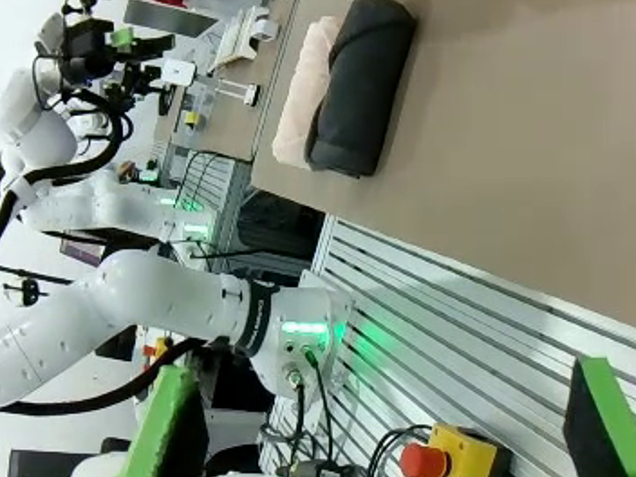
the spot at pixel (206,275) distance from lens = 40.9 inches.
the spot at pixel (418,93) camera depth = 27.2 inches.
the spot at pixel (196,295) distance from viewpoint = 39.7 inches.
depth to the spot at pixel (521,210) = 19.6 inches.
